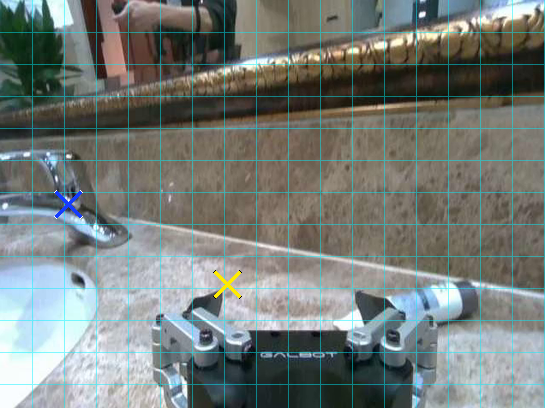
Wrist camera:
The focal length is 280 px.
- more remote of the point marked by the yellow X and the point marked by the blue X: The point marked by the blue X.
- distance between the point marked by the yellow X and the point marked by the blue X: 29.9 cm.
